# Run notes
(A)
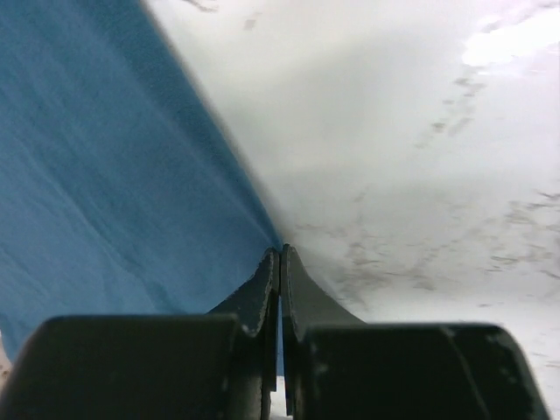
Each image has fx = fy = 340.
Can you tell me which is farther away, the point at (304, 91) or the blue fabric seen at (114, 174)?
blue fabric seen at (114, 174)
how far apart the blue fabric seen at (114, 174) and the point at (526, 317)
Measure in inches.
7.6
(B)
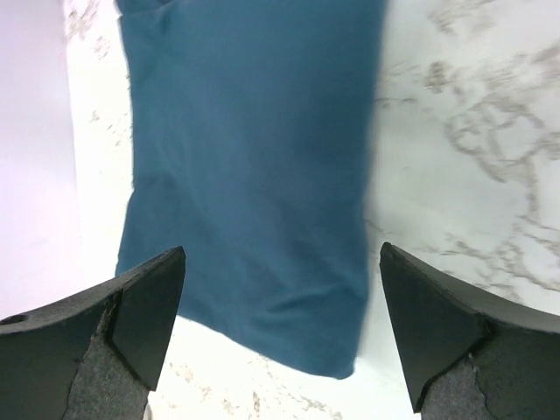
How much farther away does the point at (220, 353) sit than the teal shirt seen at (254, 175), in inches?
4.5
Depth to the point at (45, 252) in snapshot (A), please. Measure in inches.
8.7
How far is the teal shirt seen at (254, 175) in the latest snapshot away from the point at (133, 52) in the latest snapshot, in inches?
5.5
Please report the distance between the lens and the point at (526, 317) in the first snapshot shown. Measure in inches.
5.5
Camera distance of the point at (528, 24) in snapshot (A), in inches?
3.5
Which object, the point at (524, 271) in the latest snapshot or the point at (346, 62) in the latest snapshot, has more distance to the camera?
point at (346, 62) in the latest snapshot
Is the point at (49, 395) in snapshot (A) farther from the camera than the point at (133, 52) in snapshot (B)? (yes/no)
no
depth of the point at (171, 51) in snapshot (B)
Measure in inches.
9.3
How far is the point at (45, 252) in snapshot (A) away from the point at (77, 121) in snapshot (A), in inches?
4.6
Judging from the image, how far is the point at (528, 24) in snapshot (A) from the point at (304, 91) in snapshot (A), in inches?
2.5
